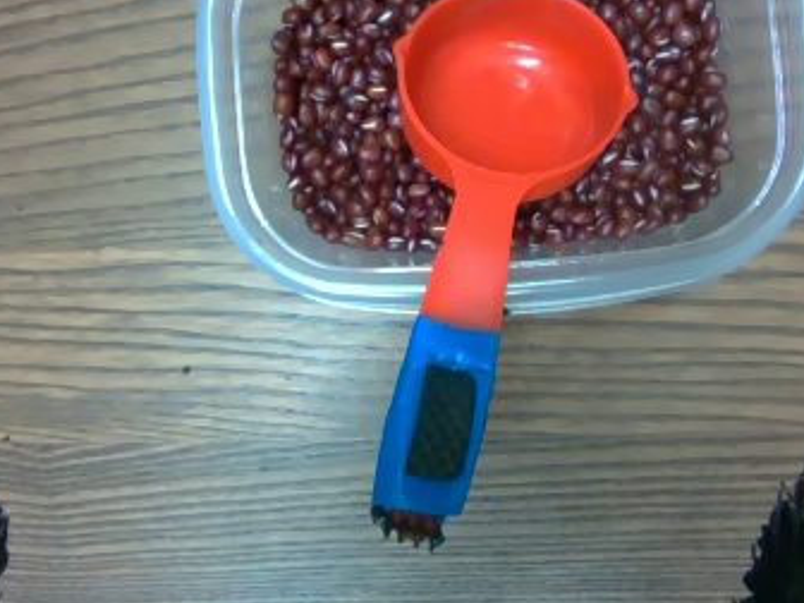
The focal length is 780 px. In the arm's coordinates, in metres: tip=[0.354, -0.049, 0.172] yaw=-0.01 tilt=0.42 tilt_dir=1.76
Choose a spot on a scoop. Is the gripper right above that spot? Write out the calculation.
Scoop: pixel (518, 96)
Spot straight below the gripper: (422, 395)
Offset right in the image ≈ 0.026 m
Offset up in the image ≈ 0.079 m
Image right, in the arm's axes = (cos(yaw), sin(yaw)) = (cos(-0.01), sin(-0.01)) = (1.000, -0.010)
Image up, in the arm's axes = (-sin(yaw), cos(yaw)) = (0.010, 1.000)
Move = offset right × image right + offset up × image up = 0.026 × (1.000, -0.010) + 0.079 × (0.010, 1.000) = (0.027, 0.079) m
Goal = tip + move = (0.354, -0.049) + (0.027, 0.079) = (0.381, 0.030) m
Distance to move = √(0.027² + 0.079²) = 0.083 m
Lined up (within 0.02 m)? 0.083 ≥ 0.02, so no
